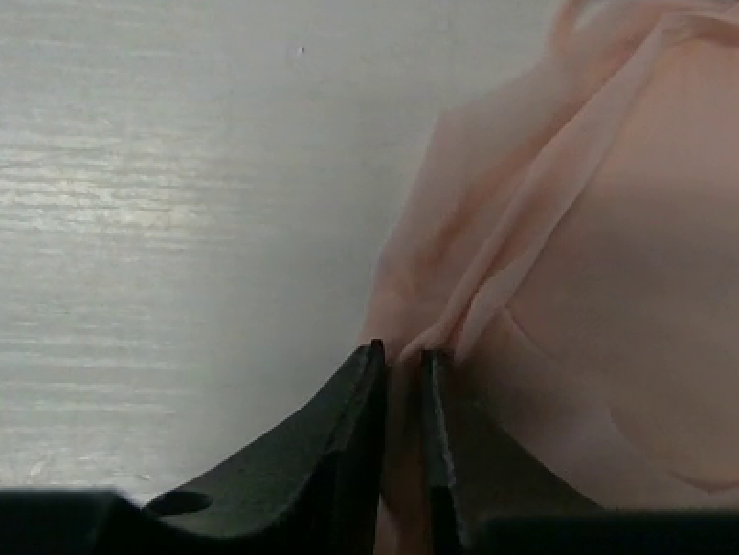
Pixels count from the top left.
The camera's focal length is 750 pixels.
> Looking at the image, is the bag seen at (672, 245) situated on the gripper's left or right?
right
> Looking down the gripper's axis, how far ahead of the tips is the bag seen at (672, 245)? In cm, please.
~3.1 cm
